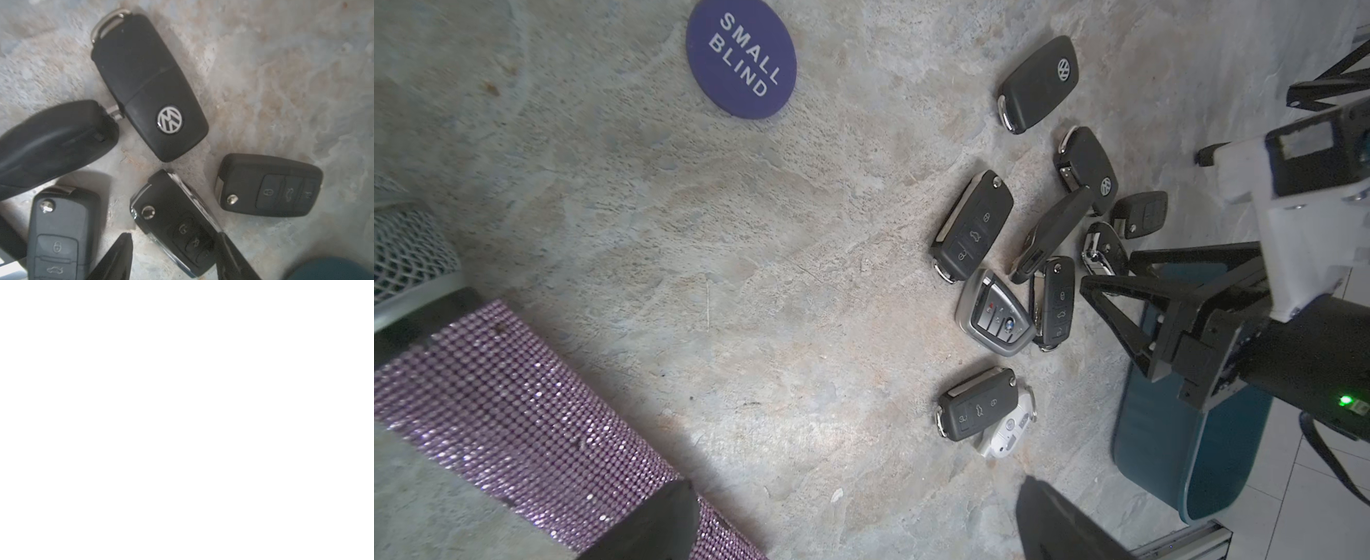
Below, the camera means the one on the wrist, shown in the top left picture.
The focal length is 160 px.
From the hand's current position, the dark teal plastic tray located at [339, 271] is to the right.
